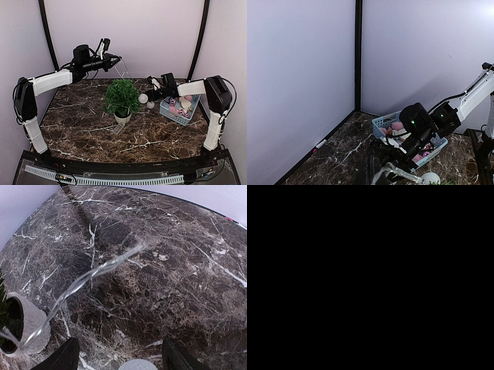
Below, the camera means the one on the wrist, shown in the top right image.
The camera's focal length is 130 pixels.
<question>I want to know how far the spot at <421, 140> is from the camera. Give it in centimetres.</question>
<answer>It's roughly 32.7 centimetres from the lens.</answer>
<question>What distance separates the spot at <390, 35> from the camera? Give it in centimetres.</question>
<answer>The camera is 64.3 centimetres from the spot at <390, 35>.</answer>
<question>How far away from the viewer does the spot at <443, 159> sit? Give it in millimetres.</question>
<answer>455 millimetres from the camera.</answer>
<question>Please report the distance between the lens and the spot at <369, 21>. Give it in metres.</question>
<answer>Its depth is about 0.657 metres.</answer>
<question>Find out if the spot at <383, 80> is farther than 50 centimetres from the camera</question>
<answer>Yep.</answer>
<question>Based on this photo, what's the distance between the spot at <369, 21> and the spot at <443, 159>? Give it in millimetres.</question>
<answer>Somewhere around 778 millimetres.</answer>
